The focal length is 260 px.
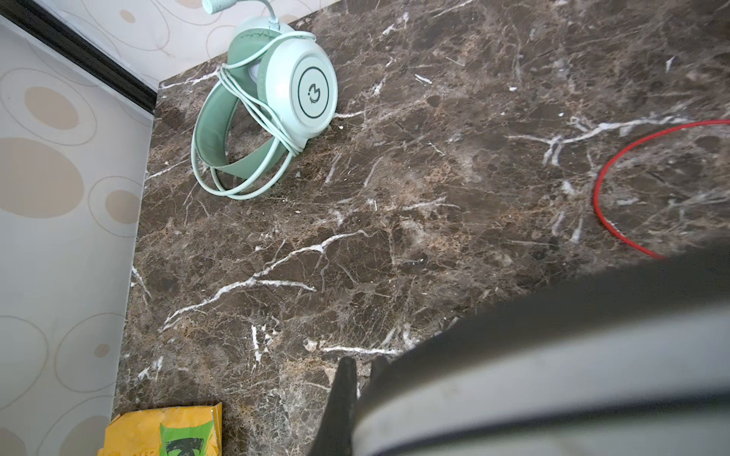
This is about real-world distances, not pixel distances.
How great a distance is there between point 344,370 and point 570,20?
0.41m

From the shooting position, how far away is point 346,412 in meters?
0.07

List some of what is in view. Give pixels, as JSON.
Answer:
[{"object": "pale green cord", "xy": [256, 112]}]

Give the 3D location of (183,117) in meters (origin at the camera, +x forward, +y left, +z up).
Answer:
(0.446, 0.311, 0.180)

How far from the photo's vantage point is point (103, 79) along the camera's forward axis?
0.45 metres

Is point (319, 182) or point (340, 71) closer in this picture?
point (319, 182)

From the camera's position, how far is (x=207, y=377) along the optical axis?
0.31m

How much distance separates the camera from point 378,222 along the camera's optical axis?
0.969ft

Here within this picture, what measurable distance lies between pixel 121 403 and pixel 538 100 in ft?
2.03

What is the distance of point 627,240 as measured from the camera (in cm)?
22.5

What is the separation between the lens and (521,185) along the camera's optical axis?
0.856ft

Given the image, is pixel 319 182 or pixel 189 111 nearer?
pixel 319 182

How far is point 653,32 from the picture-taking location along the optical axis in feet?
0.85

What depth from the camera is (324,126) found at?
330 mm

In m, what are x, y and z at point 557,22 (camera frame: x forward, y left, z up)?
(0.292, -0.225, 0.220)

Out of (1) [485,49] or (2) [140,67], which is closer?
(1) [485,49]

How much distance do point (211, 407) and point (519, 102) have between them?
0.47 meters

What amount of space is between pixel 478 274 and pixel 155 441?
403 mm
